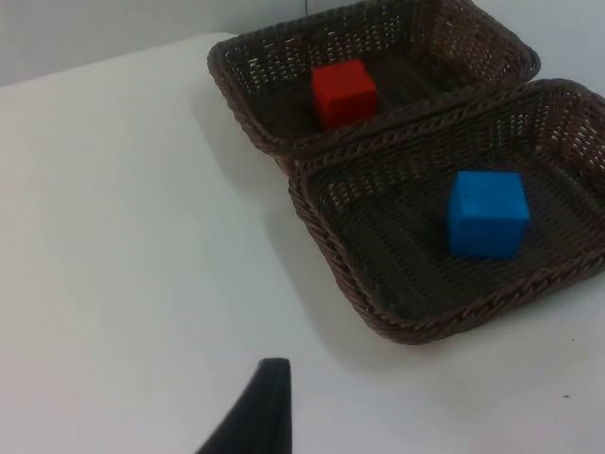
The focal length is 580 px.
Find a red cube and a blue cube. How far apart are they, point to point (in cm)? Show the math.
Red cube: pixel (343, 87), depth ≈ 54.3 cm
Blue cube: pixel (488, 217), depth ≈ 44.1 cm
Offset across the image ≈ 16.2 cm
Depth offset = 54.3 - 44.1 = 10.2 cm
Straight-line distance = √(offset across the image² + depth offset²) = √(16.2² + 10.2²) = 19.1 cm
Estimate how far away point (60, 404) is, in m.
0.427
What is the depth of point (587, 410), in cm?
40.6
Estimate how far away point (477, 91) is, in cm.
53.1
